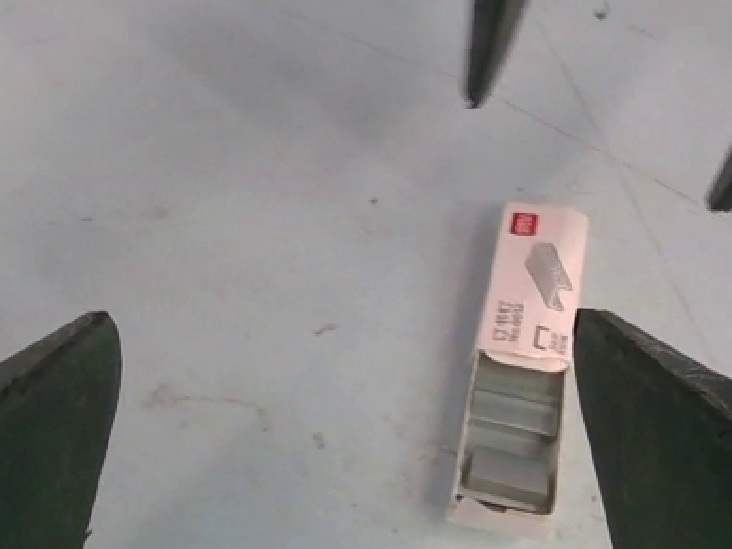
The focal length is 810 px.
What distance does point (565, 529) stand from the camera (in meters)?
0.238

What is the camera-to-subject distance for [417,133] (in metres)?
0.310

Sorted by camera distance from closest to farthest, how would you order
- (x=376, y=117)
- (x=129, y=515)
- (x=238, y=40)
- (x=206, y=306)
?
1. (x=129, y=515)
2. (x=206, y=306)
3. (x=376, y=117)
4. (x=238, y=40)

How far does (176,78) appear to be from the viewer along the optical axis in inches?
12.78

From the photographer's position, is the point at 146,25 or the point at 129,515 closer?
the point at 129,515

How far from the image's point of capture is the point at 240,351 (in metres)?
0.265

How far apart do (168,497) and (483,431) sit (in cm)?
9.6

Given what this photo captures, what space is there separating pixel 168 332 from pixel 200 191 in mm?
57

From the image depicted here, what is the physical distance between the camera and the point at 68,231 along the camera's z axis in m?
0.289

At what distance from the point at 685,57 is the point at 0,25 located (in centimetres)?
28.9

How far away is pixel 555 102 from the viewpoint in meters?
0.317

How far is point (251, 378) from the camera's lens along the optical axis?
26.1 centimetres

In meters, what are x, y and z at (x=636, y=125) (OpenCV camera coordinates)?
(0.104, -0.058, 0.311)

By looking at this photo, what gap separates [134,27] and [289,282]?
144 millimetres

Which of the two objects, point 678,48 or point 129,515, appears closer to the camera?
point 129,515

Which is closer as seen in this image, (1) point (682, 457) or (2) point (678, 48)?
(1) point (682, 457)

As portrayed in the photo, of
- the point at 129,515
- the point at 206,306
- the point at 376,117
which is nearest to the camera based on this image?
the point at 129,515

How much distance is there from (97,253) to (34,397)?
0.183 meters

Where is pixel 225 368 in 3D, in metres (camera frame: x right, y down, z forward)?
(-0.045, 0.030, 0.262)

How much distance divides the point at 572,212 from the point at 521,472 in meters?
0.086

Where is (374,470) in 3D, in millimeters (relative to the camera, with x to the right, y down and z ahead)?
(2, 59, 246)

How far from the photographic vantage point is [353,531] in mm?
238

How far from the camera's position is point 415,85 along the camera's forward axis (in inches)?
12.66
